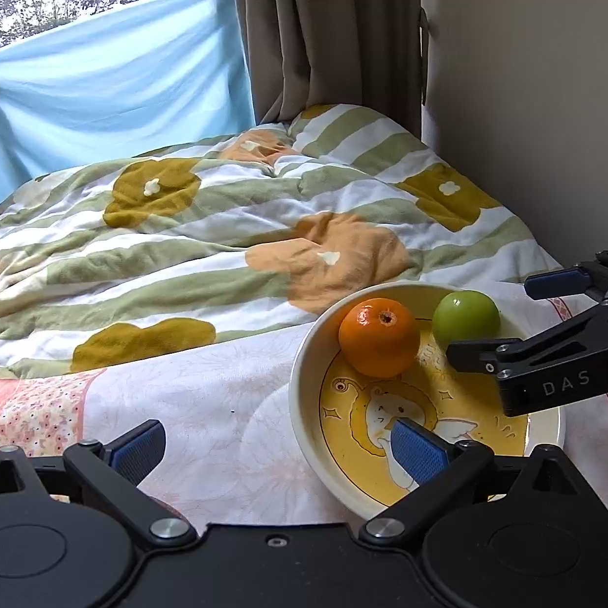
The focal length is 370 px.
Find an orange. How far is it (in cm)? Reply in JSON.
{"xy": [376, 334], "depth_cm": 23.7}
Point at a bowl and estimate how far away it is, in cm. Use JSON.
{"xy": [344, 412], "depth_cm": 24.8}
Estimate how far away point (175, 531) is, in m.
0.061
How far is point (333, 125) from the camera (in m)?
0.890
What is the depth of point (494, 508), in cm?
6.1
